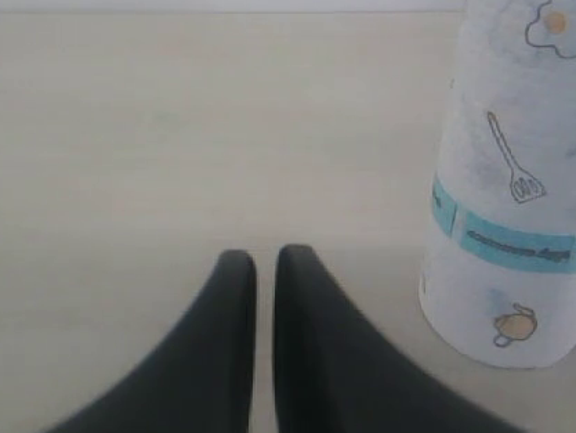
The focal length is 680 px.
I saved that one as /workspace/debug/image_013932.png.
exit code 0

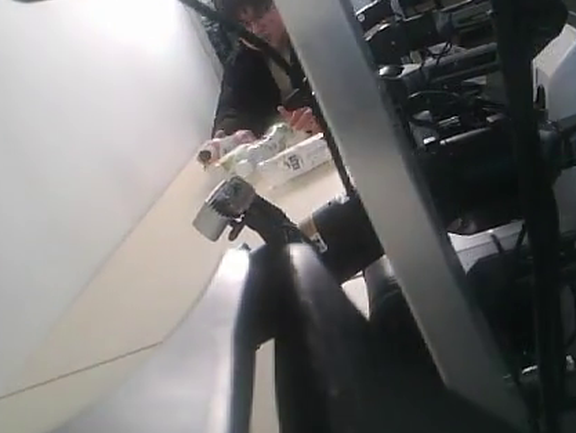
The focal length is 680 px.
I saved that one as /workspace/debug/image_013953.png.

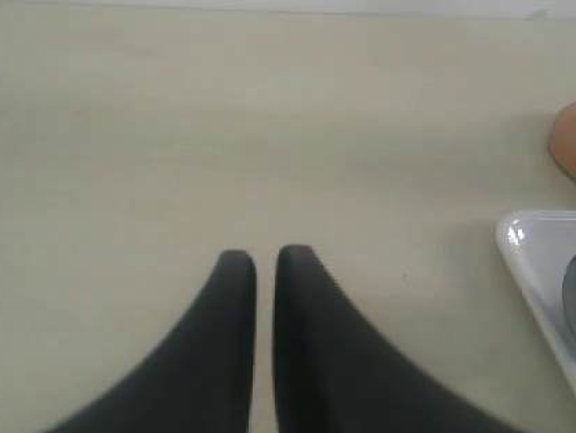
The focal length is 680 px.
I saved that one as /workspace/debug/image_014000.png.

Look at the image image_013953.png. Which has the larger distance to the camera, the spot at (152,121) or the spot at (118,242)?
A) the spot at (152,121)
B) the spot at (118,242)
A
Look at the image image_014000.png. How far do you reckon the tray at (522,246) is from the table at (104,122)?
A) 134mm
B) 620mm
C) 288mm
C
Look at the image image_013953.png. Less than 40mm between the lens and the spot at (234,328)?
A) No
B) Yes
A
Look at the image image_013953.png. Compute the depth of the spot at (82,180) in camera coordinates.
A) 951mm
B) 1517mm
B
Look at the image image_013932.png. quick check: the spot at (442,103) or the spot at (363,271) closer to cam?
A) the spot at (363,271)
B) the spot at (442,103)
A
